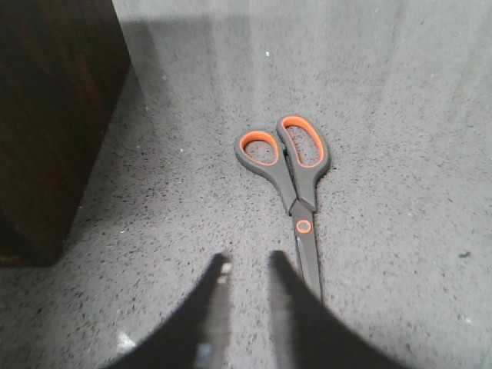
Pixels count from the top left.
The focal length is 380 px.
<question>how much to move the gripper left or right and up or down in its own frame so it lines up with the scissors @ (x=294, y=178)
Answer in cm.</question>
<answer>4.0 right, 3.9 down</answer>
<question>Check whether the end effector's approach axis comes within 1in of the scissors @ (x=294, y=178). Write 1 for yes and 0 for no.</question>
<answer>0</answer>
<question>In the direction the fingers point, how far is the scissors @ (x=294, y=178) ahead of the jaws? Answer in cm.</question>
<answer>18.8</answer>
